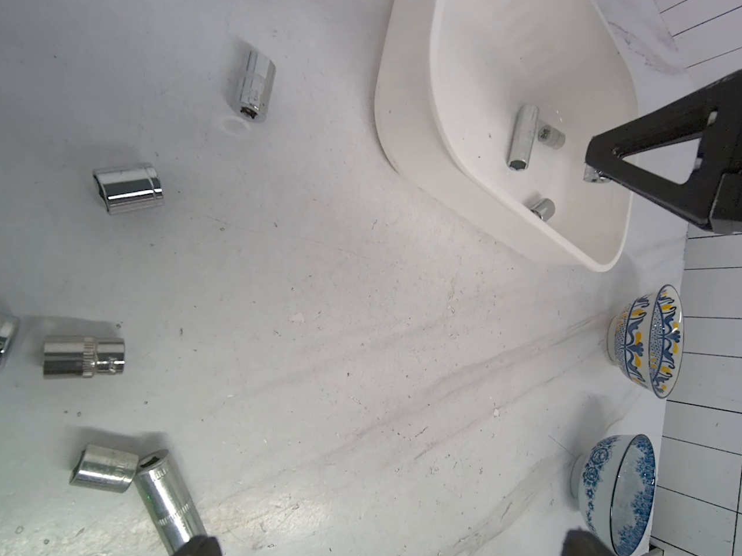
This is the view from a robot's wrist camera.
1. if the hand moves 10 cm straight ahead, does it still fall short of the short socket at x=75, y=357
No
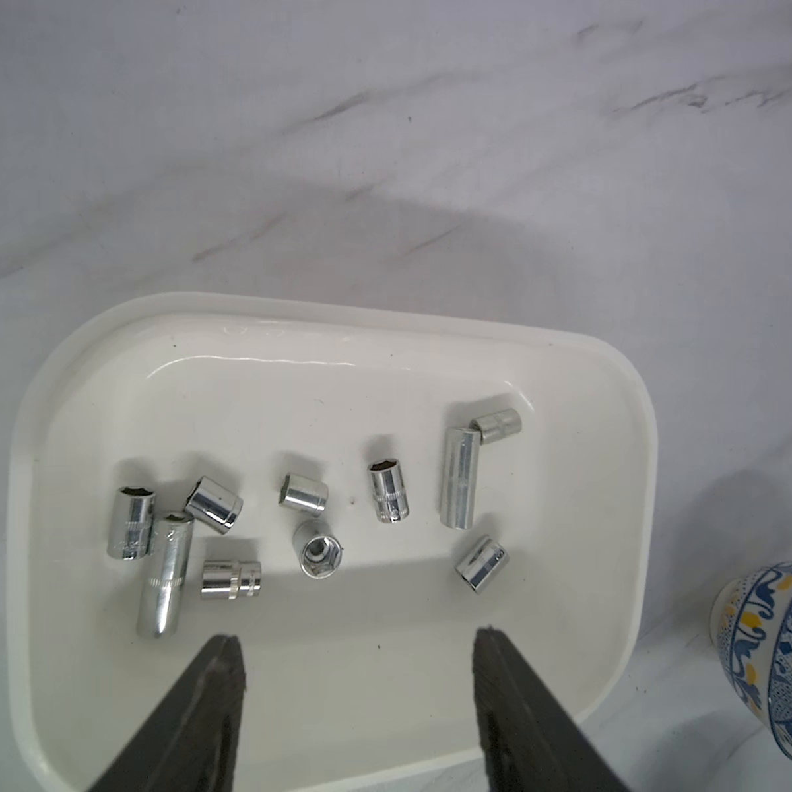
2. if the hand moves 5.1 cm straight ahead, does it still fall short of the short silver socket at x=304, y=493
Yes
